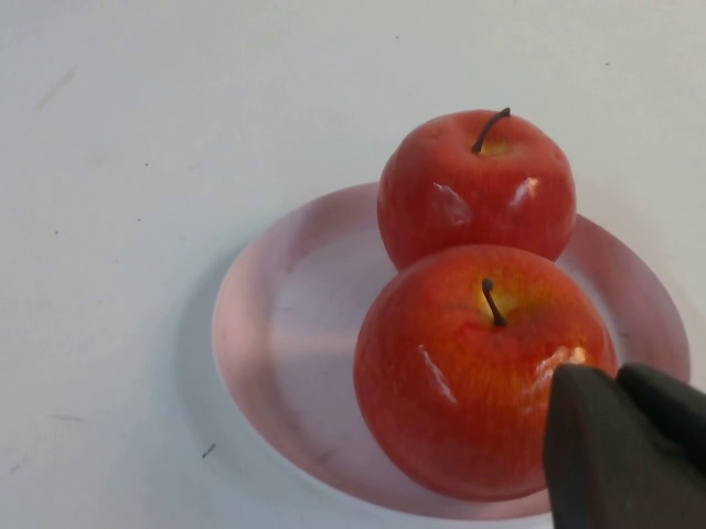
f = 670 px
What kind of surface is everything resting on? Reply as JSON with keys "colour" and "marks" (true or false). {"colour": "white", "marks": true}
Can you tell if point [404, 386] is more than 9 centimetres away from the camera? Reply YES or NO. YES
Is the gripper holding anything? Nothing clearly held
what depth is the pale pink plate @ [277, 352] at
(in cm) 27.1 centimetres
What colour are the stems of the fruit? The stems are dark, nearly black.
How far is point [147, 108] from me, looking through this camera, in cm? 42.0 centimetres
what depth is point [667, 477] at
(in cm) 7.5 centimetres
